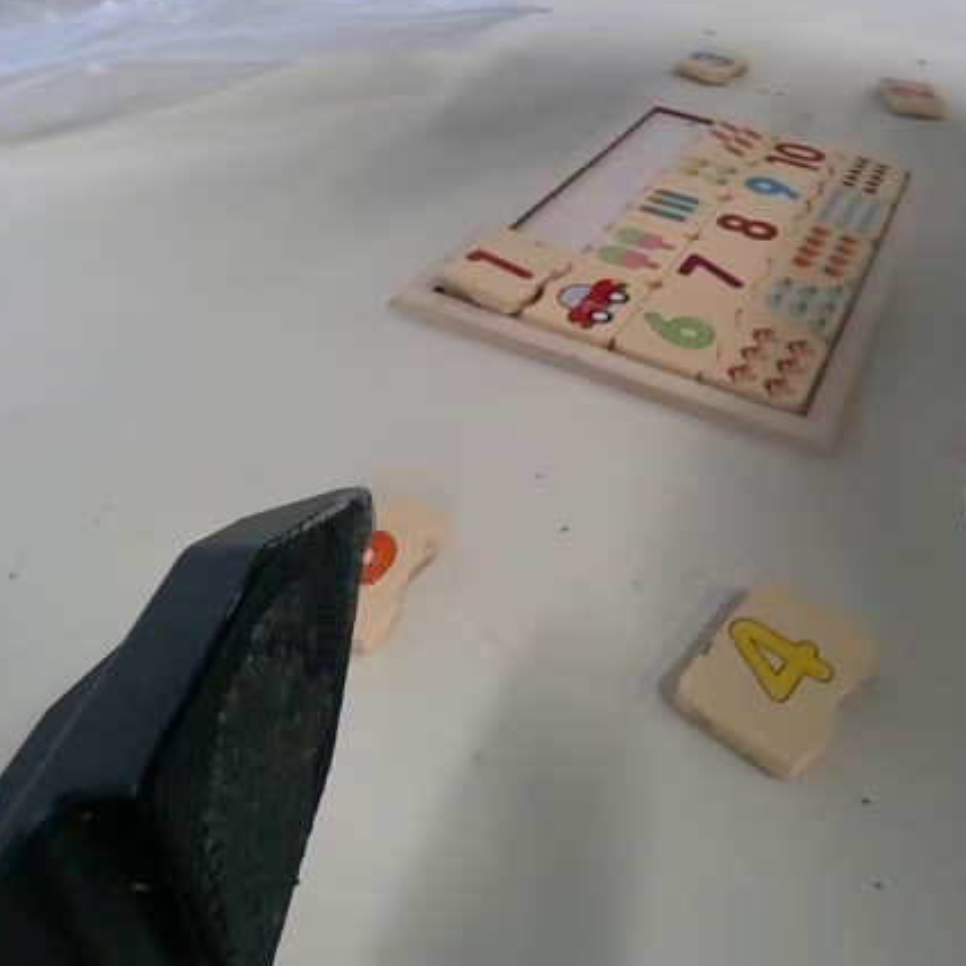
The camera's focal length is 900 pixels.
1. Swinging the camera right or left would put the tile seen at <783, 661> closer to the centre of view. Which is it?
right
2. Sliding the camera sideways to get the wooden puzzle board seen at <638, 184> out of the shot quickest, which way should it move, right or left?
left
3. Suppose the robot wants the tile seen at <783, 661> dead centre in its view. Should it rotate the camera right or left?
right
